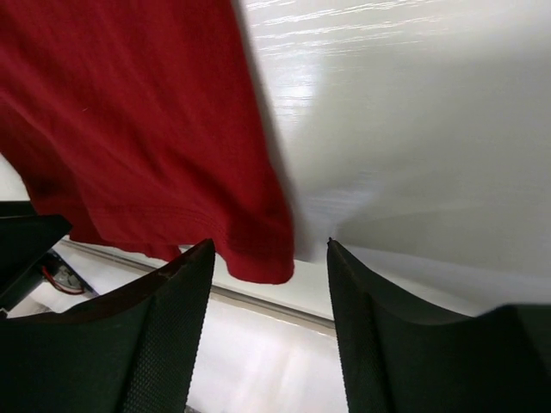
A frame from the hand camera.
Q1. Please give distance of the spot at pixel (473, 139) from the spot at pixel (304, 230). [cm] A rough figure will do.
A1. 8 cm

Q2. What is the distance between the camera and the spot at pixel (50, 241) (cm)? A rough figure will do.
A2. 22 cm

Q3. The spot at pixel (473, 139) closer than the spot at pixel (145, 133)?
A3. yes

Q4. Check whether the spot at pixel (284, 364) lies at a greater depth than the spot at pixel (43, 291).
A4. no

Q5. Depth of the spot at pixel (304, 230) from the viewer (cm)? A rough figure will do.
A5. 16 cm

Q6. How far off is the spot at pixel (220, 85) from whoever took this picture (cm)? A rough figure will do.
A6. 12 cm

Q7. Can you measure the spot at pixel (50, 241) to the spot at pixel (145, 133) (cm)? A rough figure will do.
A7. 12 cm

